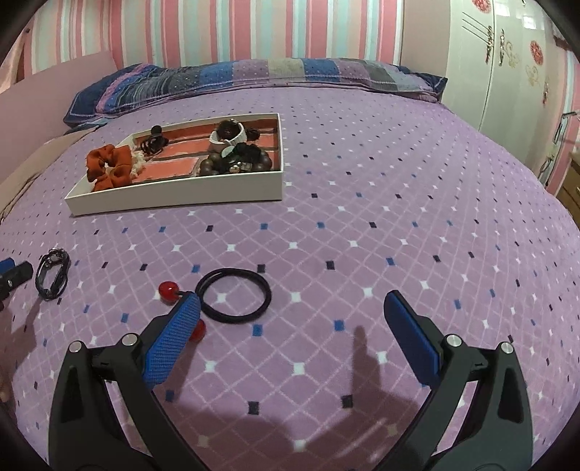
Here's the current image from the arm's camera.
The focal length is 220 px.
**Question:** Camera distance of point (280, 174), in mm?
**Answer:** Approx. 217 mm.

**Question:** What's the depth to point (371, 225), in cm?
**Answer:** Approx. 20.9 cm.

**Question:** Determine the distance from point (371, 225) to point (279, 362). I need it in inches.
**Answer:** Approx. 5.9 in.

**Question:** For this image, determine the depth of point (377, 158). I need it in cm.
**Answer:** Approx. 32.3 cm.

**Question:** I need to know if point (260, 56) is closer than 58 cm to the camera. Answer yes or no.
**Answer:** No.

